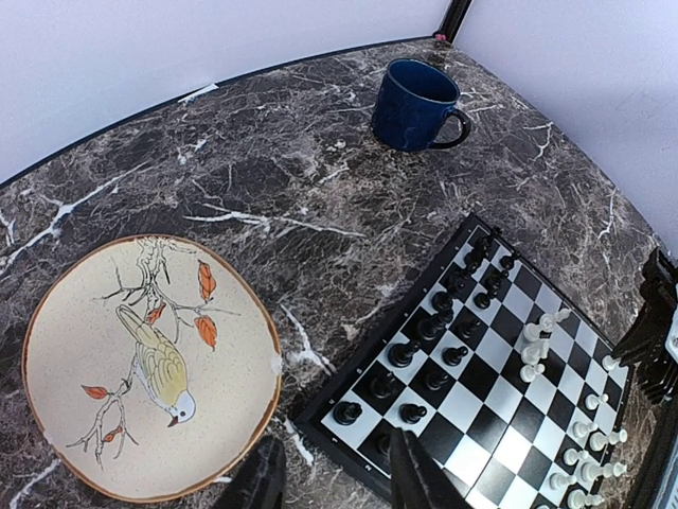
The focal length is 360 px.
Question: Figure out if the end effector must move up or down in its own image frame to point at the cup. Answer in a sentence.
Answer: Head up to aim at the cup.

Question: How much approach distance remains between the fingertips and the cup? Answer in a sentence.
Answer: That'd be 12.9 inches.

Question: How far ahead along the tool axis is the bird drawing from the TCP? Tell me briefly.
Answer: 4.8 inches.

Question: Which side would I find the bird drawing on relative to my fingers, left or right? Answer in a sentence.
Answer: For the bird drawing, it's left.

